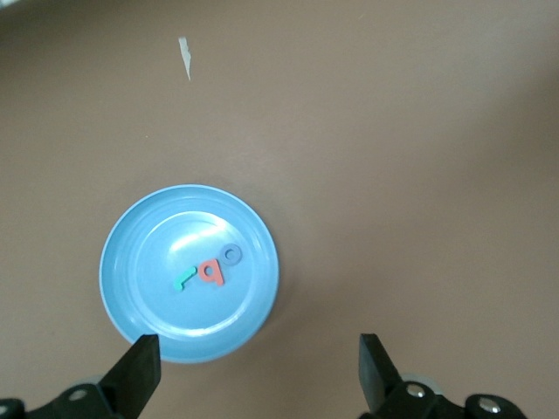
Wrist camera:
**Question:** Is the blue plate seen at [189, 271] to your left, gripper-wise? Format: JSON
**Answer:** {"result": true}

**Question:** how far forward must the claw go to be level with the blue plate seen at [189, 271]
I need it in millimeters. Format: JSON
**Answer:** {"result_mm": 228}

